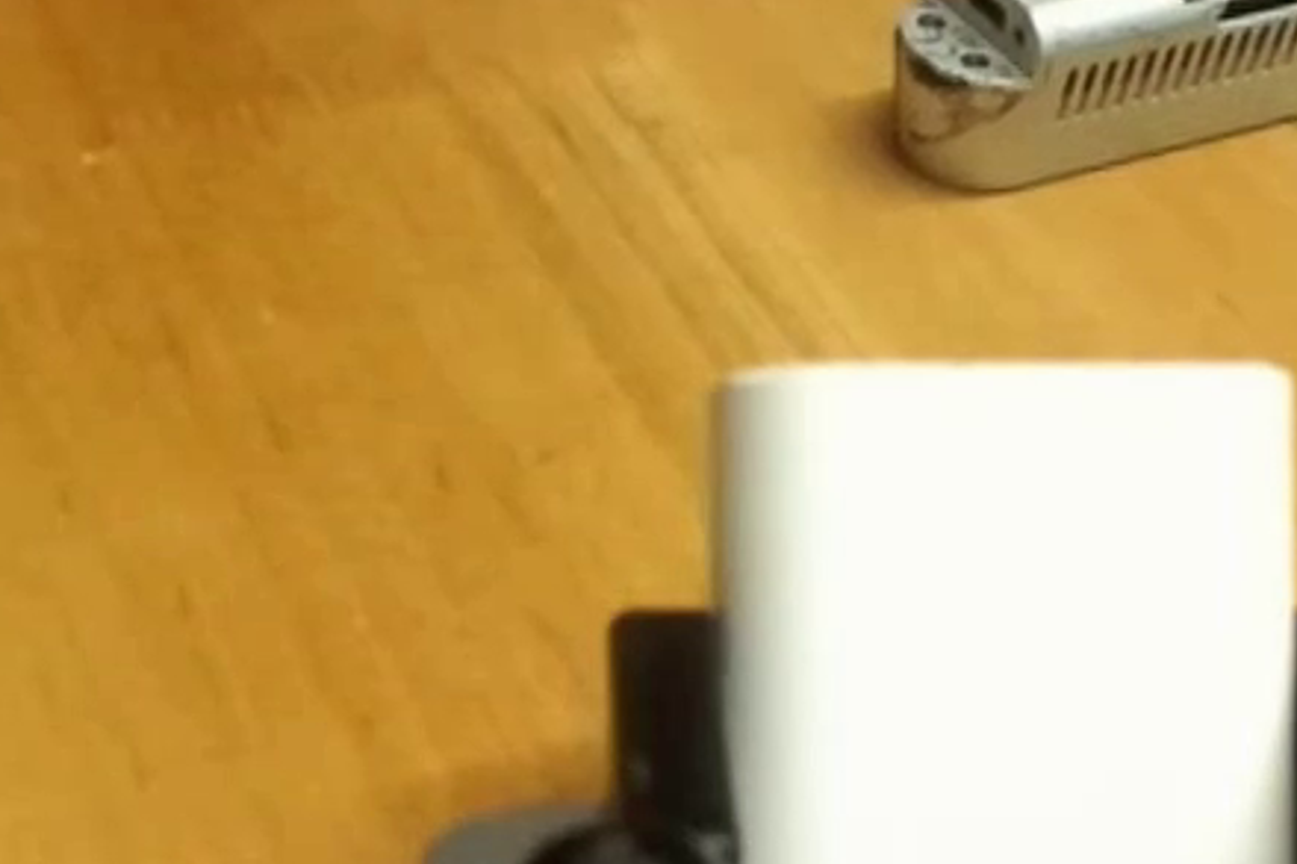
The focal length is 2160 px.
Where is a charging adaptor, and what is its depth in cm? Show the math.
Pixel: (1009, 667)
Opposite edges: (717, 667), (1292, 667)
Size in pixels = 1292 - 717 = 575 px
Actual size ≈ 4.0 cm
Depth = focal length * actual size / size in pixels = 2160 * 4.0 / 575 = 15.0 cm
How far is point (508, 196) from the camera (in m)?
0.27
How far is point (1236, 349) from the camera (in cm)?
25.6
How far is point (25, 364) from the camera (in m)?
0.24
